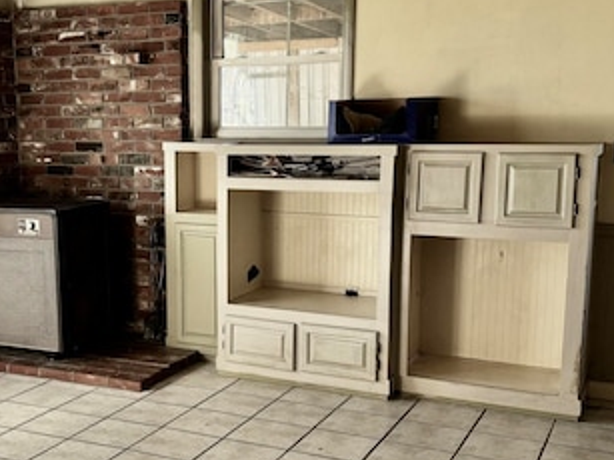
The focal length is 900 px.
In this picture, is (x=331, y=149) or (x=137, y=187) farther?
(x=137, y=187)

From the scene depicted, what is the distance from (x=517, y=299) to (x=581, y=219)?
69cm

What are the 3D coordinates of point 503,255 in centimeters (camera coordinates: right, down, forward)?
(98, 13, 479)

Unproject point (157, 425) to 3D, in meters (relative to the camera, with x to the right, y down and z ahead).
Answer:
(-0.70, 0.91, 4.12)

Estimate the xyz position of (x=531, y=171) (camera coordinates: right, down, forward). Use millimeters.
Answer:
(997, -263, 4280)

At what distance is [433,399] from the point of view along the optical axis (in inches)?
182

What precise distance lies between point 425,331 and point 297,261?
0.81m

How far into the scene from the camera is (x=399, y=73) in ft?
15.9

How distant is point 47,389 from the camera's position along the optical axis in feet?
15.2

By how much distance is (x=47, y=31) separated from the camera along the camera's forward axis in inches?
216

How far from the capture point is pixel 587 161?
4207 mm

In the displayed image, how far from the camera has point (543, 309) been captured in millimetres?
4744

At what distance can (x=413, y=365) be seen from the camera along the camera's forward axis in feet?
15.7

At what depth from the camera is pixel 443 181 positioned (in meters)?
4.43

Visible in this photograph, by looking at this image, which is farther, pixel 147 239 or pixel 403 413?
pixel 147 239

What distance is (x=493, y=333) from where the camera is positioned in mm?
4873

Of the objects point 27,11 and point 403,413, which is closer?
point 403,413

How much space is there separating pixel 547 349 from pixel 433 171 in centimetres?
112

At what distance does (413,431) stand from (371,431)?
0.62 ft

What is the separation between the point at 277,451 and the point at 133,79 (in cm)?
252

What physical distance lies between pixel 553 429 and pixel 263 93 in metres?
2.35
